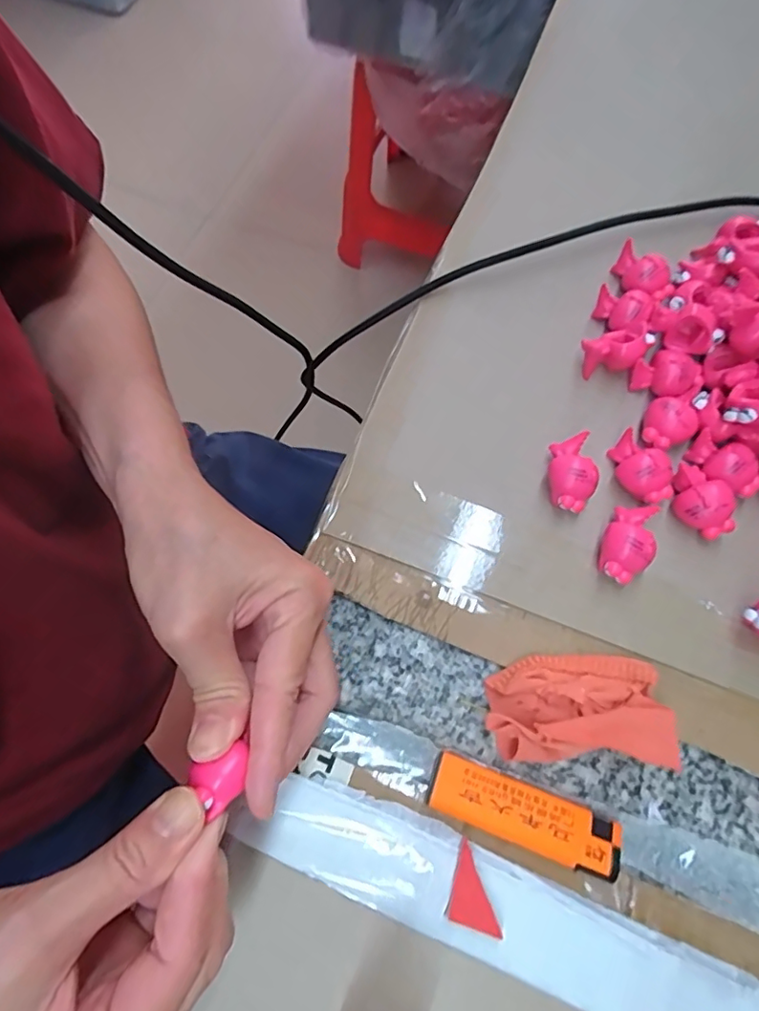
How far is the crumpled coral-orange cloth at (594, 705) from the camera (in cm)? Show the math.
Endpoints: (487, 705), (675, 716)
Actual size ≈ 8.2 cm
Size in pixels = √((675 - 487)² + (716 - 705)²) = 188 px
Focal length ≈ 550 px
Depth = focal length · actual size / size in pixels = 550 · 8.2 / 188 = 24.0 cm
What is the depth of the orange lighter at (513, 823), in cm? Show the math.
Endpoints: (433, 778), (621, 854)
Actual size ≈ 8.6 cm
Size in pixels = √((621 - 433)² + (854 - 778)²) = 203 px
Depth = focal length · actual size / size in pixels = 550 · 8.6 / 203 = 23.3 cm
